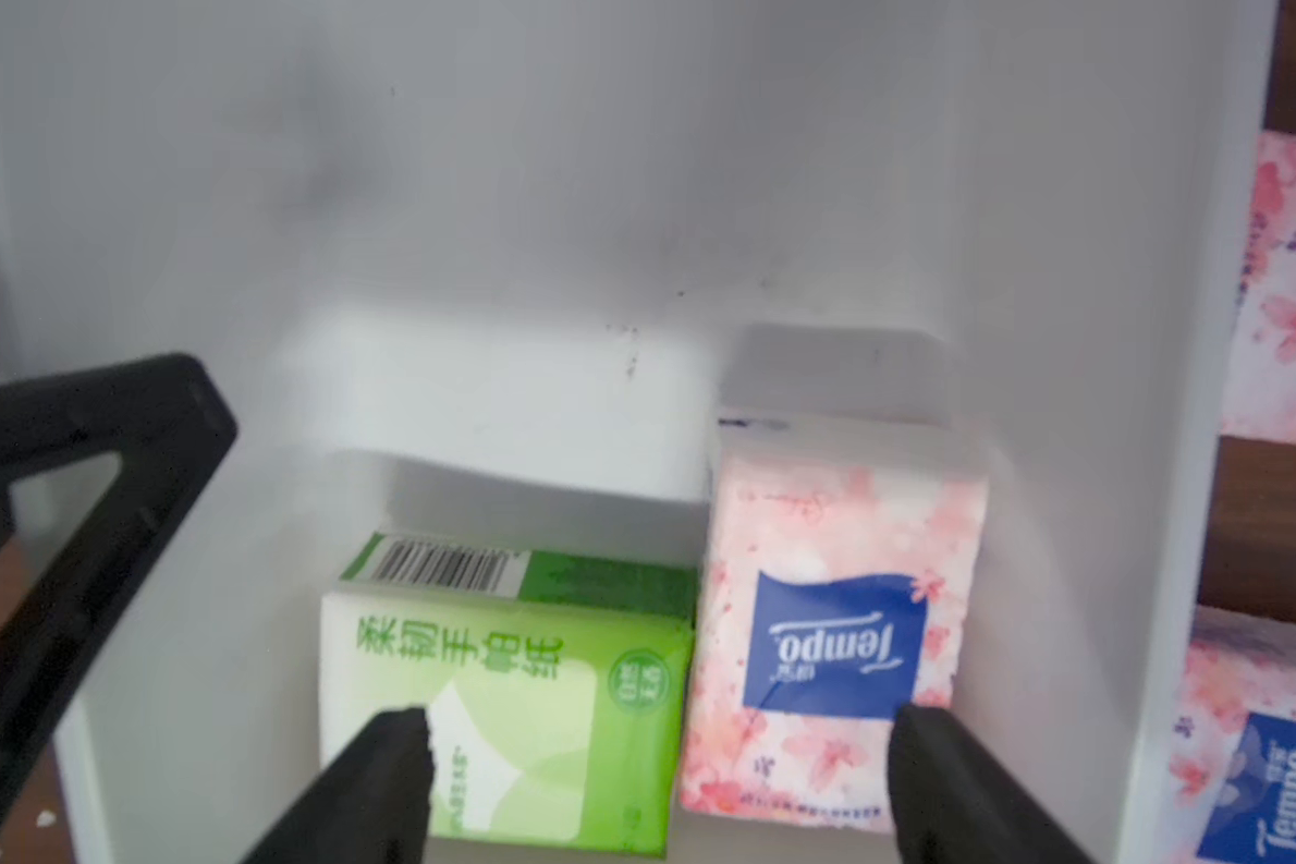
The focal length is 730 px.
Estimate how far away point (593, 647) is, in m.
0.143
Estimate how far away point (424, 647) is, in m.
0.144
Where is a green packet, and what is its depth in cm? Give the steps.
Location: (534, 644)
Edge pixels: (320, 673), (681, 714)
Apparent size = sqrt((681 - 320)^2 + (714 - 673)^2) = 363 px
True size ≈ 7.2 cm
Distance from the camera = focal length * true size / apparent size = 730 * 7.2 / 363 = 14.5 cm
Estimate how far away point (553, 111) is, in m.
0.156
